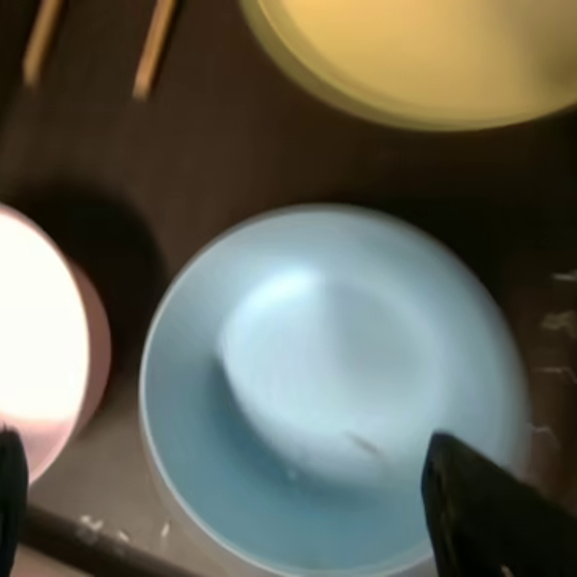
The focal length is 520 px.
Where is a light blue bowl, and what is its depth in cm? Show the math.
Pixel: (330, 350)
Edge pixels: (200, 526), (455, 258)
Apparent size = sqrt((455 - 200)^2 + (526 - 258)^2) = 370 px
True size: about 14.0 cm
Depth = focal length * true size / apparent size = 520 * 14.0 / 370 = 19.7 cm
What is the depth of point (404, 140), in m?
0.217
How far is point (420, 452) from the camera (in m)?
0.199
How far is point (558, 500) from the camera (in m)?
0.192
